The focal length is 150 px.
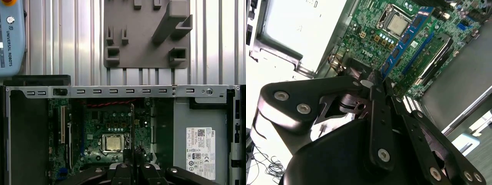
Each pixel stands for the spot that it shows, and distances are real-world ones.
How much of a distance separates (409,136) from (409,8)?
0.29m

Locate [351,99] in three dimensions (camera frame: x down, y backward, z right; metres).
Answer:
(0.006, -0.113, -0.013)

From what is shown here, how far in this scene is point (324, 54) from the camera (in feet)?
0.71

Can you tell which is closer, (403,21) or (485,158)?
(403,21)

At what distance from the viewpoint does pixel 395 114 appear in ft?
0.37

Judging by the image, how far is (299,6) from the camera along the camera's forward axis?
17.5 cm

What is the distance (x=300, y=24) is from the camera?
18.4 cm

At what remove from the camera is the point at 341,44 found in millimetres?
334

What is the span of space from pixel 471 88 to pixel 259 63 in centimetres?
34.0

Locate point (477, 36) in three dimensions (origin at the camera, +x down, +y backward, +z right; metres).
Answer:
(-0.113, -0.312, 0.225)

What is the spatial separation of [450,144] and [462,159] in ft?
0.04

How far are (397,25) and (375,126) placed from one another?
11.14 inches

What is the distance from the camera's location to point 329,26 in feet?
0.61

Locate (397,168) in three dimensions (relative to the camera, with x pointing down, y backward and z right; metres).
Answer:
(0.037, -0.071, 0.014)

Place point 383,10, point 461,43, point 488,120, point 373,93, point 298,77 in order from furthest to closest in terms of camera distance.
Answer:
point 488,120
point 461,43
point 383,10
point 298,77
point 373,93

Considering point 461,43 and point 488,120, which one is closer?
point 461,43

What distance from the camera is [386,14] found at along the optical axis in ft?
1.00

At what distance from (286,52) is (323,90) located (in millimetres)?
138

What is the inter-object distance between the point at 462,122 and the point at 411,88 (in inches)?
6.31

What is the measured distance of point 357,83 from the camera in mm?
121

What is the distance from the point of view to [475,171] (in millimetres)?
89

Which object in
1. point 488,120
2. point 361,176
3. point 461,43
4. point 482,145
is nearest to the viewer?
point 361,176

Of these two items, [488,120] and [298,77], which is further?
[488,120]
